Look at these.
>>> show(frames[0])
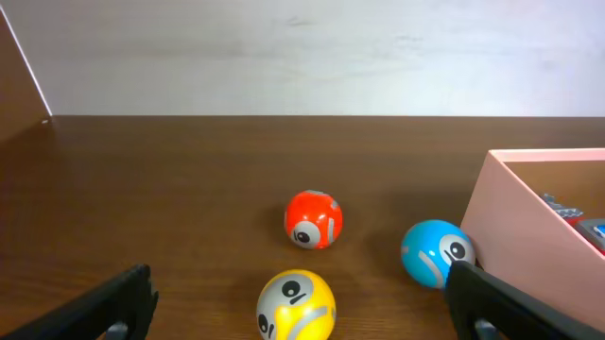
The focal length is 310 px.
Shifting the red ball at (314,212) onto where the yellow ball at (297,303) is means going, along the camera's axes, 14 mm to the left, 48 mm down and 88 mm back.
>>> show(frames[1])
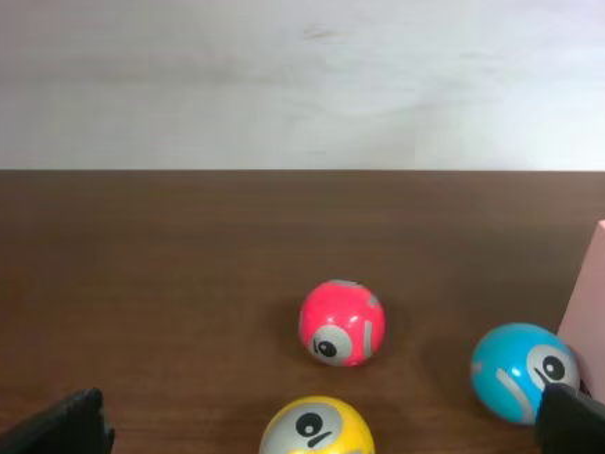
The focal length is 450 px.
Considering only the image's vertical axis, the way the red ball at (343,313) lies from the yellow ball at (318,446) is up.
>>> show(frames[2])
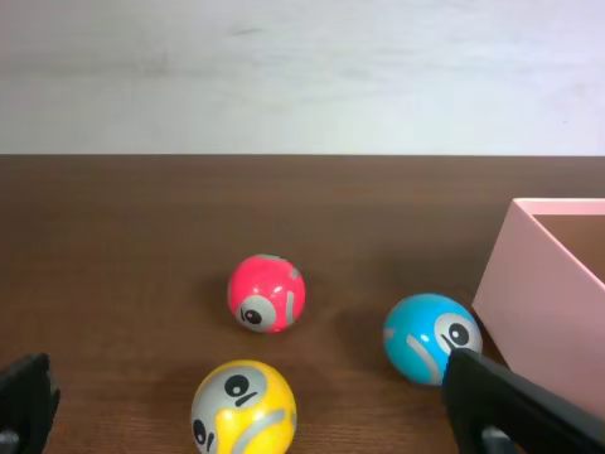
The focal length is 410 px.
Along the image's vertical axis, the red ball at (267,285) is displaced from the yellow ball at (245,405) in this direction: up.
